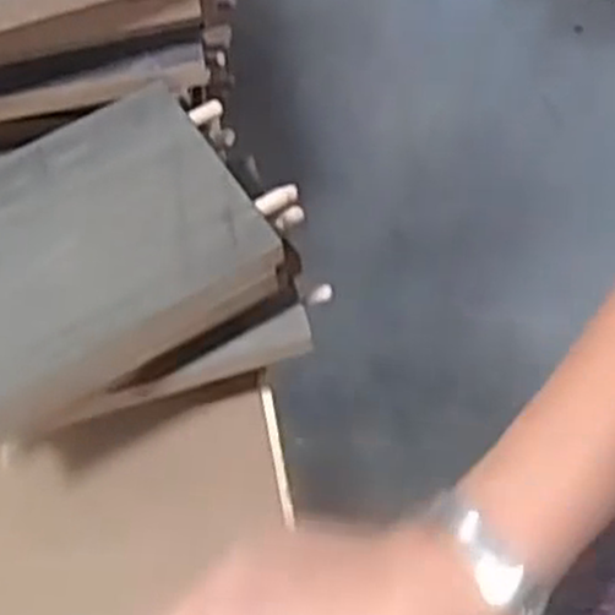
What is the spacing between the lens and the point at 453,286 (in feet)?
5.030

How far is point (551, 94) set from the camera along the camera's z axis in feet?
5.938

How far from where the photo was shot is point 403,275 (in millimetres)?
1541

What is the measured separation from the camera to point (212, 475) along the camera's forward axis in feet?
1.647

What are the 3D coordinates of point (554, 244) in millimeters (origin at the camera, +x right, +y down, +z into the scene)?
(406, -105, 1618)

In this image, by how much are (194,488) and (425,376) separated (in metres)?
0.918

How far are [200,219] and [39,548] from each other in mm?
193

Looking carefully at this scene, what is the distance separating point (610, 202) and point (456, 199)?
26.5 cm

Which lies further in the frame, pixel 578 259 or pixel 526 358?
pixel 578 259

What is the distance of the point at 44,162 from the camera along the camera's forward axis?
17.65 inches

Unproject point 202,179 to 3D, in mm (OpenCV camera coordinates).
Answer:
(-47, -58, 434)

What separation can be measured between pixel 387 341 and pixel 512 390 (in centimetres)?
18.7

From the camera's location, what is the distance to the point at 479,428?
131.3 centimetres

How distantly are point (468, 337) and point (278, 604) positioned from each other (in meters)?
1.158

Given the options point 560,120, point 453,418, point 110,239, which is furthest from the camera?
point 560,120

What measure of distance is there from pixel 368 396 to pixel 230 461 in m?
0.834

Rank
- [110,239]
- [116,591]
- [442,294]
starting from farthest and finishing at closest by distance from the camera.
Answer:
1. [442,294]
2. [116,591]
3. [110,239]

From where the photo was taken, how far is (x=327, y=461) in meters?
1.211

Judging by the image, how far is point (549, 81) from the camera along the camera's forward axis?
1.828m

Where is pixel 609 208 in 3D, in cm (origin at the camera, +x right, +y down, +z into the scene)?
(51.2, -16.9, 166.7)

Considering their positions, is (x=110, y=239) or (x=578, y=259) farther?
(x=578, y=259)

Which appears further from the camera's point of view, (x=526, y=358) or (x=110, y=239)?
(x=526, y=358)

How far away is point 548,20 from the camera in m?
1.891
